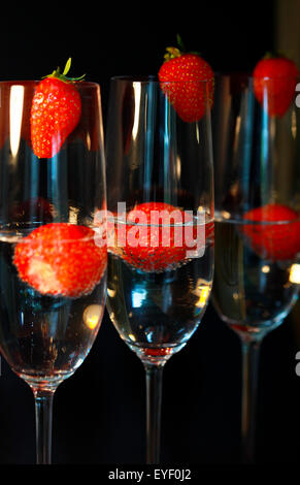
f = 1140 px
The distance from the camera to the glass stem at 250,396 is 73 centimetres.
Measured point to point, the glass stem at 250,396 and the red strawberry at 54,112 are 28 centimetres apart.
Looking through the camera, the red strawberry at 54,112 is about 52 centimetres away.
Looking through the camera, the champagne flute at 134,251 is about 57 centimetres away.
